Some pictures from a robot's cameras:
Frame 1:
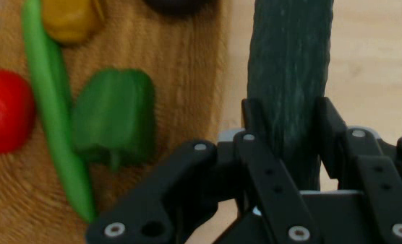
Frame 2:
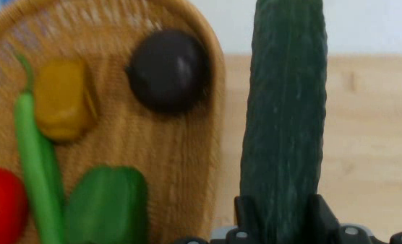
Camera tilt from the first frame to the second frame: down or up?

up

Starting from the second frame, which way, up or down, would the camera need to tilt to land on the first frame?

down

